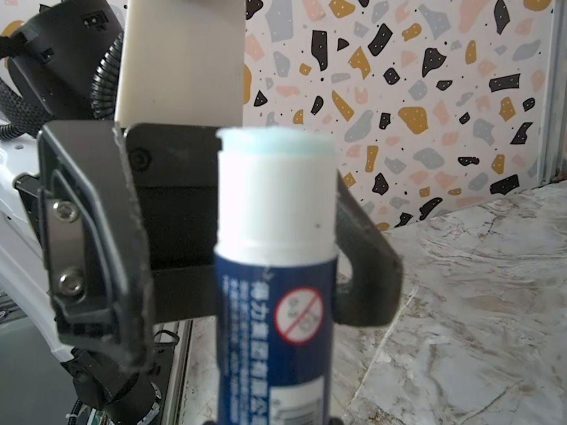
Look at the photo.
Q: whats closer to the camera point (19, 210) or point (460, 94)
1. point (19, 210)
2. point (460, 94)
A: 1
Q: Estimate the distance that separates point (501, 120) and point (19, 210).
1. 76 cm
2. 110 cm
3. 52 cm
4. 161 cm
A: 1
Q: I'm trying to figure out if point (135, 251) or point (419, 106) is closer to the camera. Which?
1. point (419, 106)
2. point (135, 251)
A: 2
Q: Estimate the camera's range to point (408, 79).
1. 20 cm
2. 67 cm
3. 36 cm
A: 2
